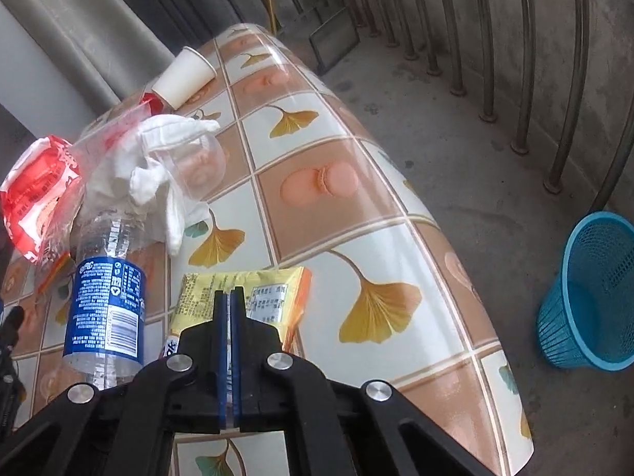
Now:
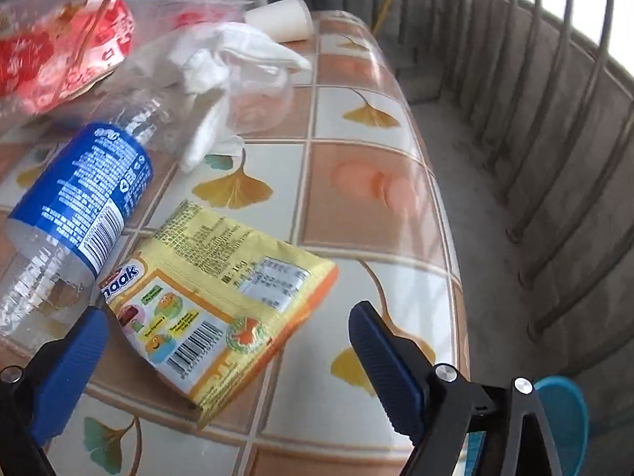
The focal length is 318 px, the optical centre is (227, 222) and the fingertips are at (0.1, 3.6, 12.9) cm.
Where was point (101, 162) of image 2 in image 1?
[91, 287]
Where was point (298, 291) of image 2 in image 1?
[284, 300]
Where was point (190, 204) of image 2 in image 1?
[188, 276]
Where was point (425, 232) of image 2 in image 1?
[380, 191]
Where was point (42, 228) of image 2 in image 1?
[83, 350]
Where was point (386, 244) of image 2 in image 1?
[343, 225]
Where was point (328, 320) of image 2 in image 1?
[321, 305]
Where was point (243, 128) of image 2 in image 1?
[201, 192]
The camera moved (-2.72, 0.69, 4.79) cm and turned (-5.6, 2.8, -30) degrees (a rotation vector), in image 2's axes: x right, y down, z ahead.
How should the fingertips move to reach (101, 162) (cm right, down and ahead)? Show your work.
Match in image 1: (91, 287)
Lens distortion: too large to triangulate
Estimated depth: about 15.7 cm
Right of the camera: about -6.6 cm
Down from the camera: about -3.2 cm
From the fingertips = (right, down, depth) - fingertips = (-6.6, -3.2, 15.7) - (0.1, 3.6, 12.9) = (-6.7, -6.8, 2.8) cm
Would closing now pinch that exact spot? no
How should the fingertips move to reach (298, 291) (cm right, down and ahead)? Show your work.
Match in image 1: (284, 300)
Lens distortion: small
With the camera's turn undone = (284, 300) rotated by (5.6, -2.8, 30) degrees = (230, 282)
Disparity in x = 230 - 298 = -68 px
Pixels from centre = 230 - 227 = 3 px
Depth = (focal length * move right - pixels from centre * move ahead) / disparity = (318 * (-2.72) - 3 * 4.79) / (-68) = (-864.96 - 14.37) / (-68) = -879.33 / (-68) = 12.9 cm
Right of the camera: about 3.0 cm
Down from the camera: about 2.9 cm
From the fingertips = (right, down, depth) - fingertips = (3.0, 2.9, 12.9) - (0.1, 3.6, 12.9) = (2.9, -0.7, 0.0) cm
Would closing now pinch that exact spot? maybe
